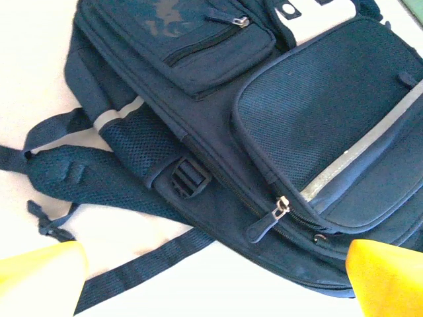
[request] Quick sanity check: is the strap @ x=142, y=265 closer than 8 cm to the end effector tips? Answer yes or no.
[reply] no
